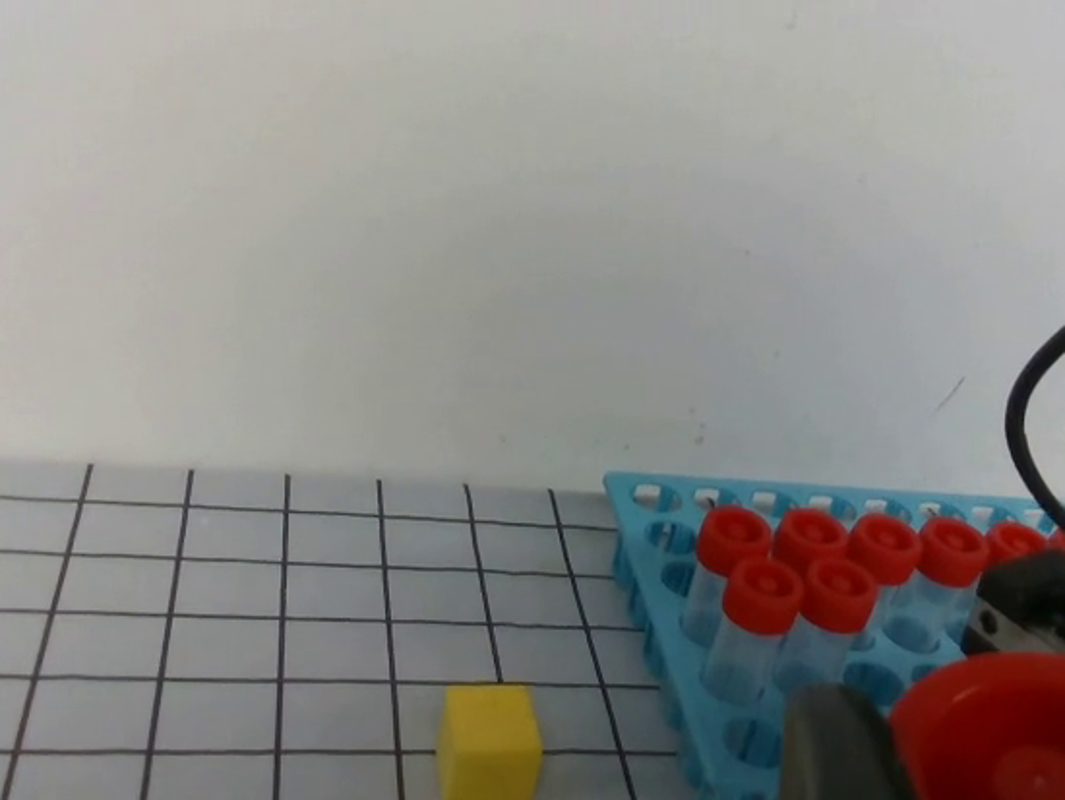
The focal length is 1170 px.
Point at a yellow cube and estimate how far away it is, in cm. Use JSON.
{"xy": [486, 746], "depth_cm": 47.9}
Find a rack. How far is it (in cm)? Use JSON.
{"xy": [674, 640], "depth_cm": 53.8}
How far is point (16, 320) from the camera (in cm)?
59.5
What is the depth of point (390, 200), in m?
0.592
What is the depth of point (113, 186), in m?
0.566
